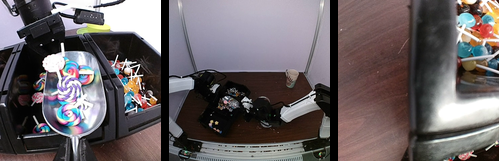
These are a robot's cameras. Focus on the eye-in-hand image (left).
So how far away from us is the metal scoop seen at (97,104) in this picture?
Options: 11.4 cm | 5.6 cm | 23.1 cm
11.4 cm
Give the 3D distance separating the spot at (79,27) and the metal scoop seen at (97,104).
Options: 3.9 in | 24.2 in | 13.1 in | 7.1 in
24.2 in
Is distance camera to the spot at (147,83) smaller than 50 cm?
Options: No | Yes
Yes
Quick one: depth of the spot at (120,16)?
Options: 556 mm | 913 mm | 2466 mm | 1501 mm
556 mm
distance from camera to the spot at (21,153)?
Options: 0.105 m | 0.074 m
0.105 m
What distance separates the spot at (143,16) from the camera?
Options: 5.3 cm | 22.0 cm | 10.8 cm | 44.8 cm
44.8 cm
